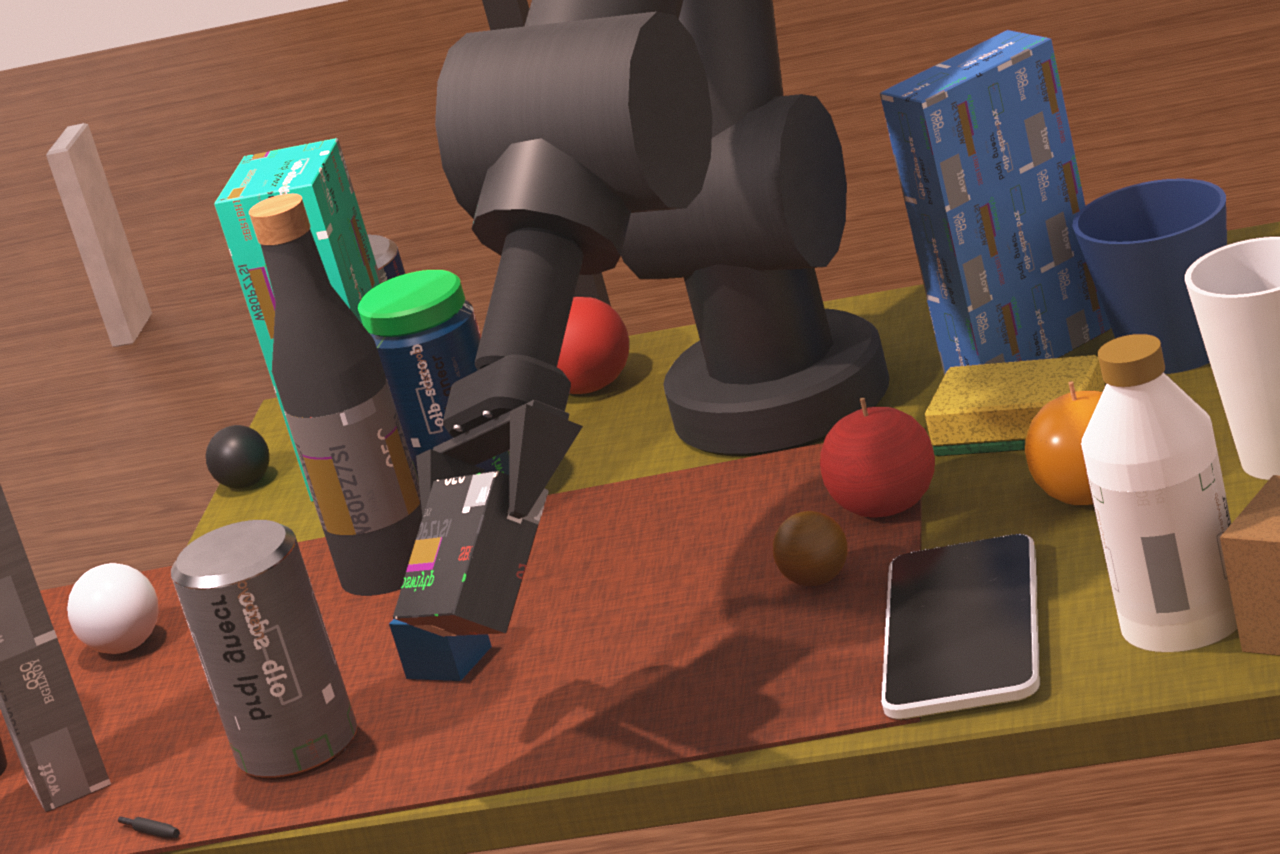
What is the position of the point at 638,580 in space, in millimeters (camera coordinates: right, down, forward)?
(-1, 84, 1792)

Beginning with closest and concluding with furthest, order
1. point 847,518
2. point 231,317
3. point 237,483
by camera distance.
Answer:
point 847,518 < point 237,483 < point 231,317

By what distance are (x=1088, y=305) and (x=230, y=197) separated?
509mm

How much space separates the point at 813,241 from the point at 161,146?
412.9 centimetres

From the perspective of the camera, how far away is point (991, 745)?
1567 mm

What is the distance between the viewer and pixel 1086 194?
459.9 cm

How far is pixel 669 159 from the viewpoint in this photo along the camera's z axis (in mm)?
1650

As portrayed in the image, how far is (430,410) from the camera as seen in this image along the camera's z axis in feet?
6.143

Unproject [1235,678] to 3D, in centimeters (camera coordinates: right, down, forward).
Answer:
(28.3, 12.0, 155.3)

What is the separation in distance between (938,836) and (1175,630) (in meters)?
1.661

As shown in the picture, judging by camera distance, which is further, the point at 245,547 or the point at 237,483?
the point at 237,483

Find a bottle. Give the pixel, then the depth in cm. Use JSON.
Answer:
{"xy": [338, 409], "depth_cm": 180.7}

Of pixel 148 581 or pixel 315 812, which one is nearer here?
pixel 315 812

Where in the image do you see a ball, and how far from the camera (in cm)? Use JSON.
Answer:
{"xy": [113, 608], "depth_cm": 184.0}

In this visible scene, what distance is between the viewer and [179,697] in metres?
1.802

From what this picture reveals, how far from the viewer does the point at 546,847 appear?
3380 mm

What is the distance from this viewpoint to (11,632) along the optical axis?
1682mm

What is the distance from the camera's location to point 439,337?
185.7 centimetres

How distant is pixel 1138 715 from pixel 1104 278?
37.4 centimetres
